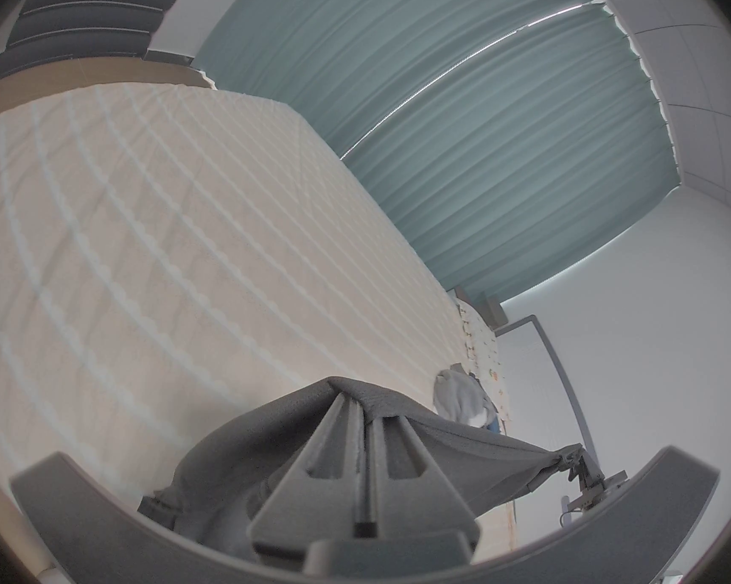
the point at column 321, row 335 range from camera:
40.7 centimeters
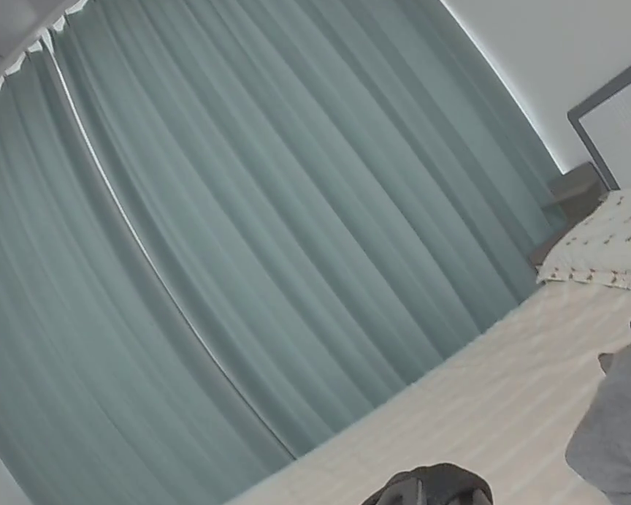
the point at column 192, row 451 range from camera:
164.9 centimeters
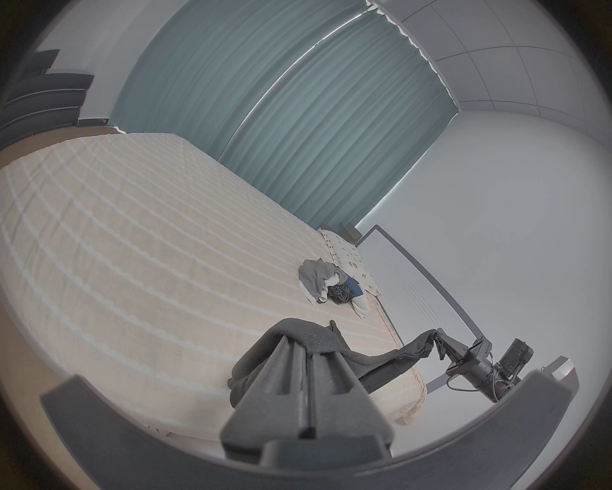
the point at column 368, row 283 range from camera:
122.7 centimeters
